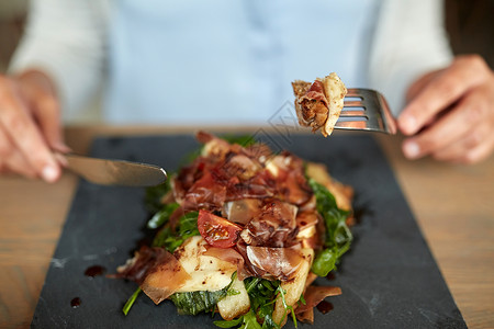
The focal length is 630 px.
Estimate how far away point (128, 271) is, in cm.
51.4
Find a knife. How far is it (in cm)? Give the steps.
Position in the image: (115, 171)
Edges: (64, 161), (166, 179)
Span in the image = √((166 − 64)² + (179 − 161)²) = 104 px
Actual span ≈ 9.2 cm
Distance from the camera = focal length × actual span / span in the image = 630 × 9.2 / 104 = 55.7 cm
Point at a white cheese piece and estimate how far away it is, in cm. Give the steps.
Position in the image: (203, 268)
Edges: (181, 246), (223, 287)
Span in the image = √((223 − 181)² + (287 − 246)²) = 59 px
Actual span ≈ 4.5 cm
Distance from the camera = focal length × actual span / span in the image = 630 × 4.5 / 59 = 48.1 cm
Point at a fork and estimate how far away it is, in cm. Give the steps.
Position in the image: (366, 112)
Edges: (344, 105), (395, 122)
Span in the image = √((395 − 344)² + (122 − 105)²) = 54 px
Actual span ≈ 4.3 cm
Distance from the camera = focal length × actual span / span in the image = 630 × 4.3 / 54 = 50.2 cm
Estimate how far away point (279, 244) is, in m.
0.496
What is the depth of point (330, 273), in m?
0.530
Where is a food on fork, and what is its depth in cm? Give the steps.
Position in the image: (320, 102)
Edges: (313, 131), (326, 76)
Span in the image = √((326 − 313)² + (131 − 76)²) = 57 px
Actual span ≈ 4.2 cm
Distance from the camera = focal length × actual span / span in the image = 630 × 4.2 / 57 = 46.4 cm
